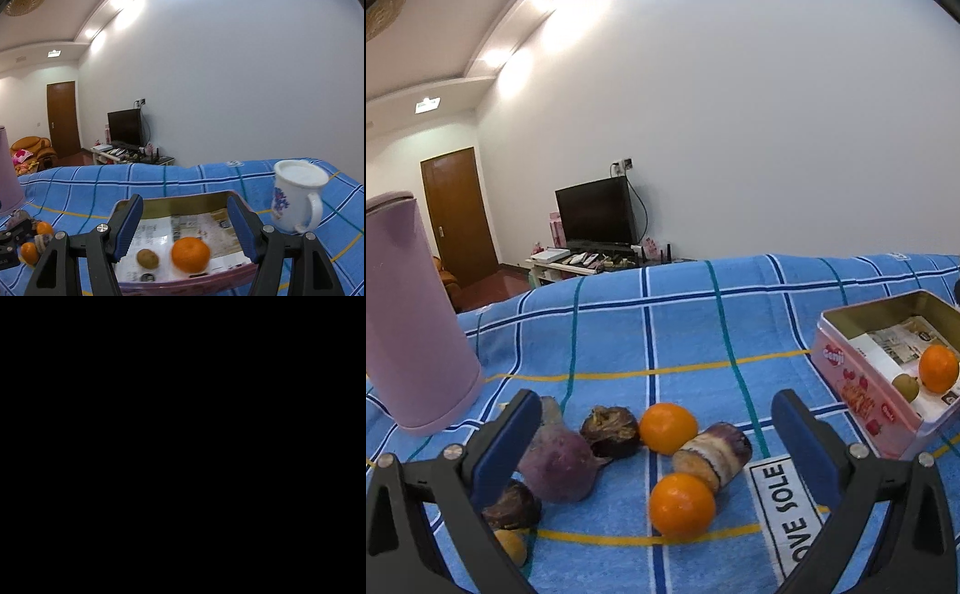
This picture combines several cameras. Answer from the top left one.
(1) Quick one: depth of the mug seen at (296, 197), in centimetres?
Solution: 16.6 centimetres.
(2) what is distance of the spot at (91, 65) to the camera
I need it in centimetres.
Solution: 265.6 centimetres.
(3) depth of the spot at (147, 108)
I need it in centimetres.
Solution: 174.3 centimetres.
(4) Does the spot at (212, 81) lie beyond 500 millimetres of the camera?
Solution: Yes.
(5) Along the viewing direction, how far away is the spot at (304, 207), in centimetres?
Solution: 16.1 centimetres.
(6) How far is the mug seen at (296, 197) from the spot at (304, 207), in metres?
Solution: 0.022 metres.
